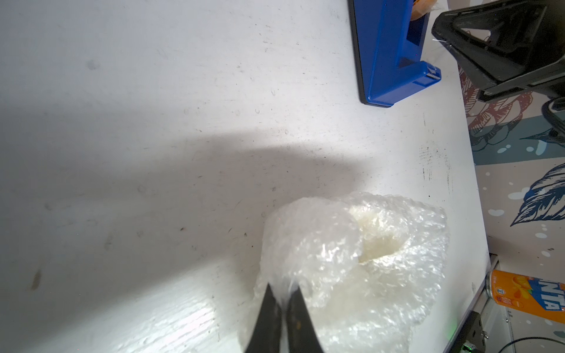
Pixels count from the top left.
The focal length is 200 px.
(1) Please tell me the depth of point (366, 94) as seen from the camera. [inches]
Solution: 9.1 in or so.
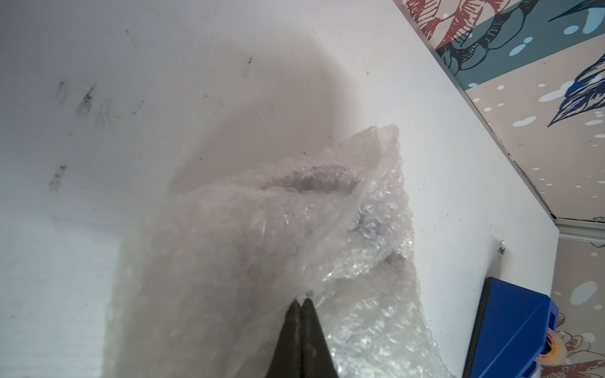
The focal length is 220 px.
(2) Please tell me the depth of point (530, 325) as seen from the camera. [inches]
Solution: 11.4 in or so.
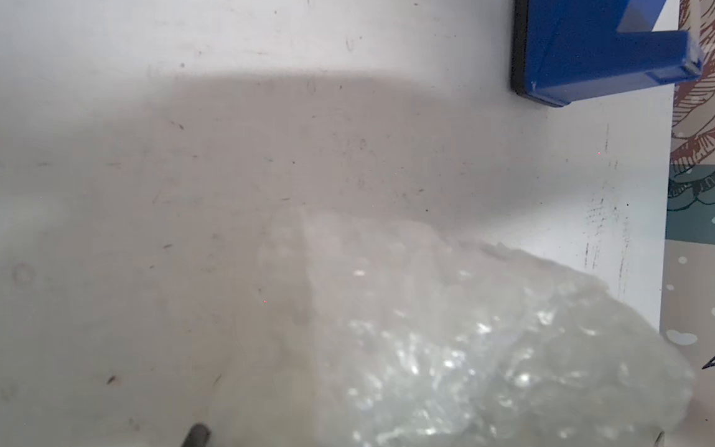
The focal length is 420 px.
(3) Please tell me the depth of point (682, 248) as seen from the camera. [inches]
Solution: 24.1 in or so.
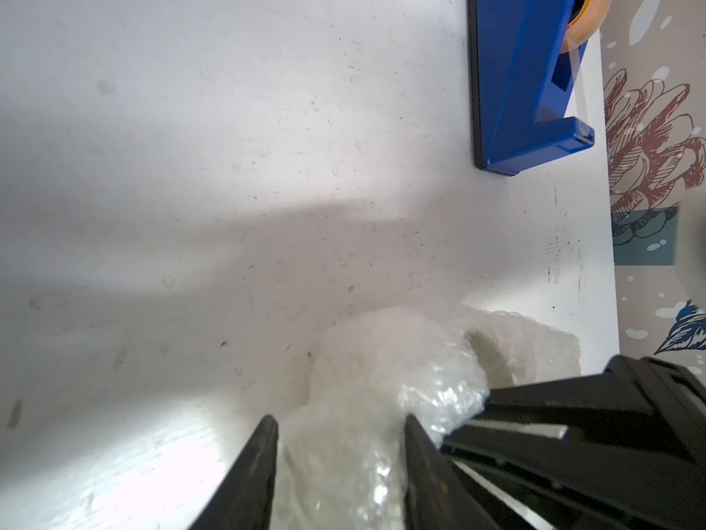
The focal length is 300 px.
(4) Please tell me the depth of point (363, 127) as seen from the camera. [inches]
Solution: 6.8 in or so.
